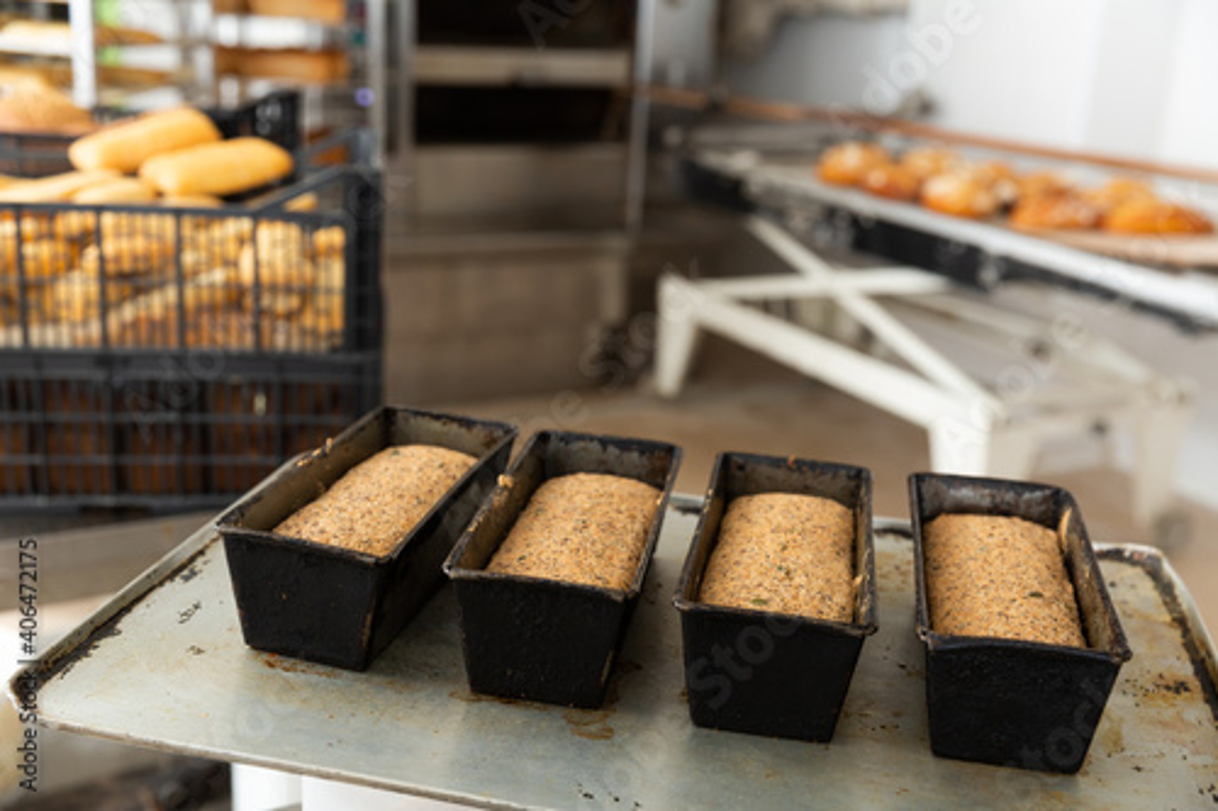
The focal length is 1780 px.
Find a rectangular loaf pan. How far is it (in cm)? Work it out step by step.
Location: (1017, 673)
Edge pixels: (995, 480), (1034, 768)
Size in pixels = √((1034 − 995)² + (768 − 480)²) = 291 px
Actual size ≈ 17.6 cm
Distance from the camera = focal length × actual size / size in pixels = 1780 × 17.6 / 291 = 107.7 cm
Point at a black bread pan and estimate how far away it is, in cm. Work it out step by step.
Location: (342, 578)
Edge pixels: (244, 636), (498, 422)
Size in pixels = √((498 − 244)² + (636 − 422)²) = 332 px
Actual size ≈ 21.3 cm
Distance from the camera = focal length × actual size / size in pixels = 1780 × 21.3 / 332 = 114.2 cm
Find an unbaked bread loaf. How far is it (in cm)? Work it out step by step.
Location: (378, 500)
Edge pixels: (278, 534), (471, 456)
Size in pixels = √((471 − 278)² + (534 − 456)²) = 208 px
Actual size ≈ 14.1 cm
Distance from the camera = focal length × actual size / size in pixels = 1780 × 14.1 / 208 = 120.7 cm
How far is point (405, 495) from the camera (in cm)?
122.0
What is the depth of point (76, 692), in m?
1.108
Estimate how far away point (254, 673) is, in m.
1.145
